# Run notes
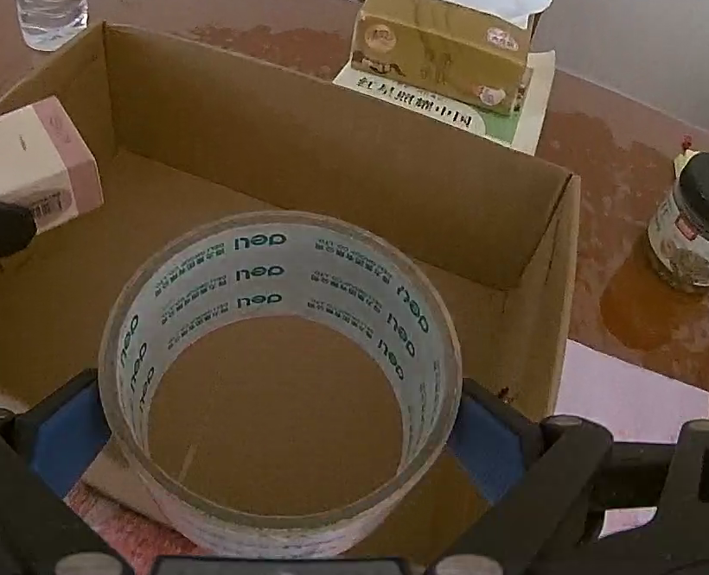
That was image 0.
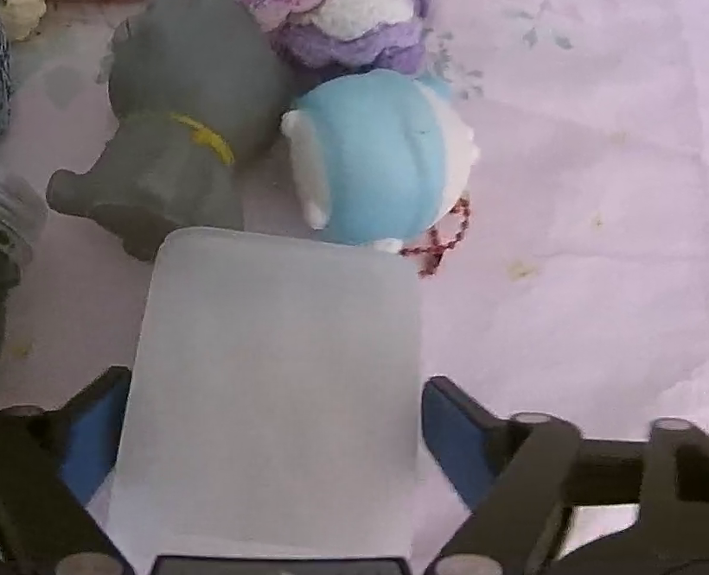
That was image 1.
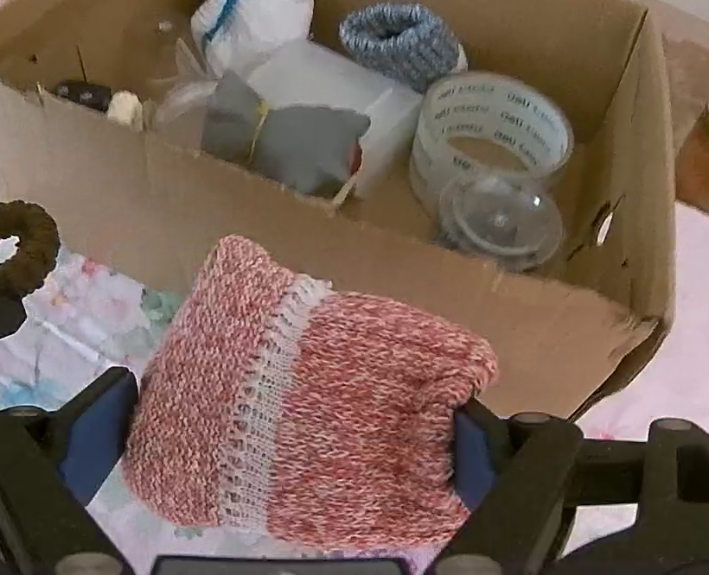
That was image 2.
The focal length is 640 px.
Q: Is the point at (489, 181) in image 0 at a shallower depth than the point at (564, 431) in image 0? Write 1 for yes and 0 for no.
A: 0
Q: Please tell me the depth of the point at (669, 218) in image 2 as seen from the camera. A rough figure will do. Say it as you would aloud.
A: twenty-one centimetres
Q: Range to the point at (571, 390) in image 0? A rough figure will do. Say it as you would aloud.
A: thirty-six centimetres
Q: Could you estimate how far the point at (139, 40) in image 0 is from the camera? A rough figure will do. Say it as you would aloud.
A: thirty-four centimetres
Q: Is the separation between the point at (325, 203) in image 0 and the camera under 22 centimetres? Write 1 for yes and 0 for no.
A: 0
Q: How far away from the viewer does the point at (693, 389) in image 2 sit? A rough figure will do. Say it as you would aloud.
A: thirty centimetres
